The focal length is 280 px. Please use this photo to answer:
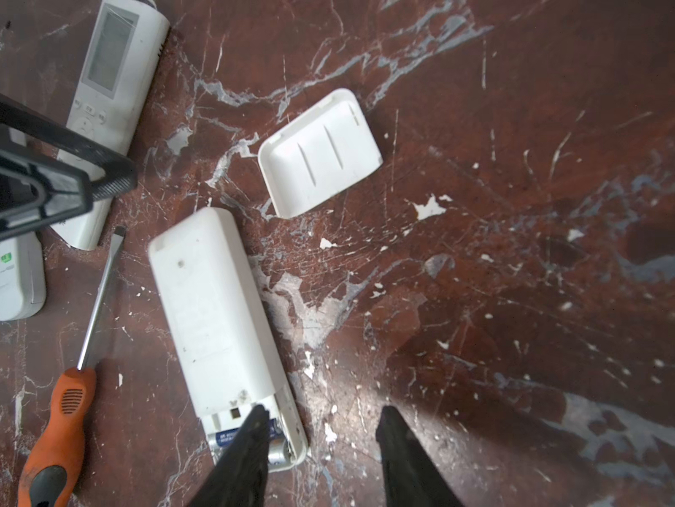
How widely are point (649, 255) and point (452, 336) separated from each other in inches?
2.72

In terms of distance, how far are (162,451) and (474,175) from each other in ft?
0.759

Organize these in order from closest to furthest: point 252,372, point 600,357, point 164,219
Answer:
1. point 600,357
2. point 252,372
3. point 164,219

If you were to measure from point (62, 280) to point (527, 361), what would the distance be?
311mm

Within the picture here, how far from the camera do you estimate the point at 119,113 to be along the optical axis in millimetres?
174

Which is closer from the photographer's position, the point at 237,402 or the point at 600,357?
the point at 600,357

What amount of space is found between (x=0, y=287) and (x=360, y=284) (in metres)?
0.292

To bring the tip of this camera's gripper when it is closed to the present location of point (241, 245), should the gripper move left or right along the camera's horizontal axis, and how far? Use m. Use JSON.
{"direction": "left", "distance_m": 0.046}

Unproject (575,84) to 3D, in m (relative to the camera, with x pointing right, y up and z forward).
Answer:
(0.088, 0.059, 0.113)

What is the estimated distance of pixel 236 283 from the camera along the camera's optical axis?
0.141 metres

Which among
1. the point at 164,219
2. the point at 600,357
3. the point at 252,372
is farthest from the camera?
the point at 164,219

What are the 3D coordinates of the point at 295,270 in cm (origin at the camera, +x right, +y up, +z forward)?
(-2.2, -0.8, 14.8)

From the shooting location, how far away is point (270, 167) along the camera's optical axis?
0.474 feet

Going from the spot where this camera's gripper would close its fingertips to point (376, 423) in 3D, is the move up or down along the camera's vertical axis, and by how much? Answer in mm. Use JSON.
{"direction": "down", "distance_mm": 23}

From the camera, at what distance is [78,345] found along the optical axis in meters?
0.206

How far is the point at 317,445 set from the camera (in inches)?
5.57

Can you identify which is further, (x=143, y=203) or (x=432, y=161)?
(x=143, y=203)

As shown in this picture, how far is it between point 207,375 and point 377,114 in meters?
0.148

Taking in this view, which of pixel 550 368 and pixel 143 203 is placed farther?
pixel 143 203

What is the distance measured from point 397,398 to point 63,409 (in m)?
0.221

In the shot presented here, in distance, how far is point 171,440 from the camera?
173 millimetres

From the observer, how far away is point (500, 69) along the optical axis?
121 millimetres

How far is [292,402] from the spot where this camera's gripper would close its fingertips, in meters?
0.052

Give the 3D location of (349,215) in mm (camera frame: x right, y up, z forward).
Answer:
(5, 17, 140)

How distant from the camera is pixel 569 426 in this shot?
11.1 cm

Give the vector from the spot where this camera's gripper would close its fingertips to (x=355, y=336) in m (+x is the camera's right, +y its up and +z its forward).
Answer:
(0.015, 0.014, 0.043)

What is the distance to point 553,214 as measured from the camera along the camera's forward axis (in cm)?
11.4
